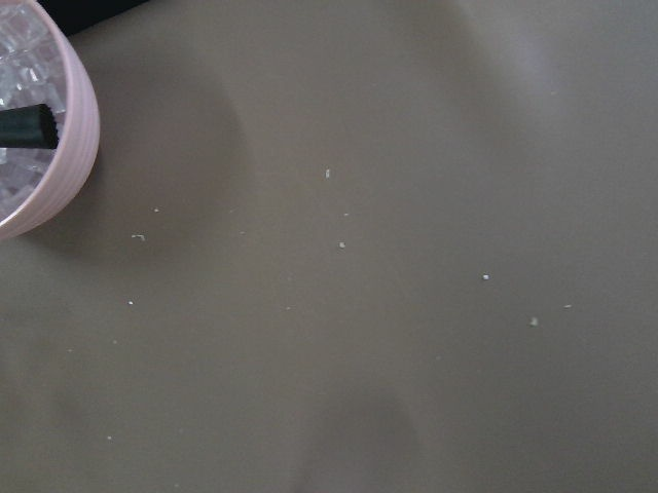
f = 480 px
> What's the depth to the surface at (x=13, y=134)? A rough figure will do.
0.32 m
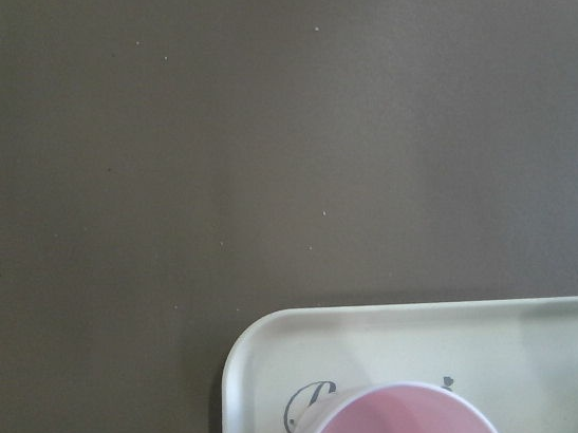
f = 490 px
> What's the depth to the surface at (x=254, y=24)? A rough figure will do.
0.28 m
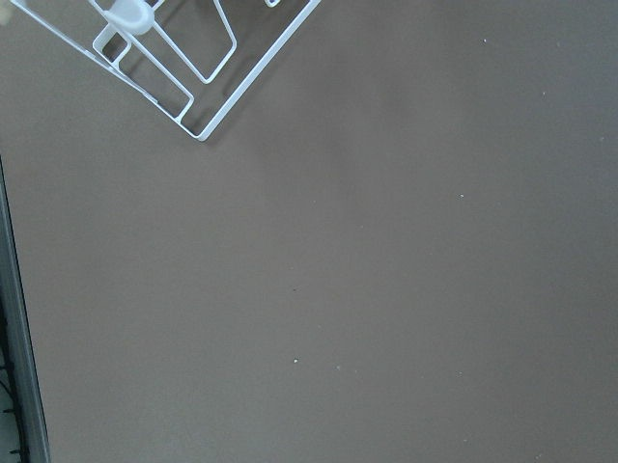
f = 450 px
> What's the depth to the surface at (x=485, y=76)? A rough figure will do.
0.38 m
